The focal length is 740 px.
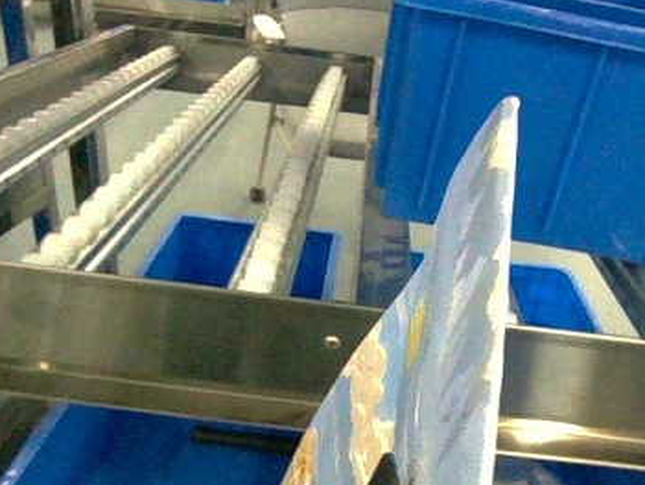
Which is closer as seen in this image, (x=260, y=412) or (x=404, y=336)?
(x=404, y=336)

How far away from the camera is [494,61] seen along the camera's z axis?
1.739ft

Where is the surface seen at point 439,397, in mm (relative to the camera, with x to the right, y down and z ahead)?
(14, 18, 85)

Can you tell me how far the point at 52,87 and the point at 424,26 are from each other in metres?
0.66

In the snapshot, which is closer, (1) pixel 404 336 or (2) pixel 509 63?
(1) pixel 404 336

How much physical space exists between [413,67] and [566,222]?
0.17 metres

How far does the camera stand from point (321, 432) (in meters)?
0.16

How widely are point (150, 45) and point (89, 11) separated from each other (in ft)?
0.48

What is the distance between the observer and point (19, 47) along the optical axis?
3.983 feet

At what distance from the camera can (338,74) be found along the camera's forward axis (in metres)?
1.24

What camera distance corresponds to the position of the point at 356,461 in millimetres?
133

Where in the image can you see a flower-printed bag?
(465, 310)

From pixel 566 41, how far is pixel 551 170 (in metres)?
0.10

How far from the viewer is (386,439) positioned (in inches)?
4.86

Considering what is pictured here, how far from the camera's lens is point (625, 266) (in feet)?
2.11

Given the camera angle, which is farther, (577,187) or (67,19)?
(67,19)

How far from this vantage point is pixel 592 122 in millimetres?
542

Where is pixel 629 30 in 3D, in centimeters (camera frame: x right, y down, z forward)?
(20.9, -14.4, 50.6)
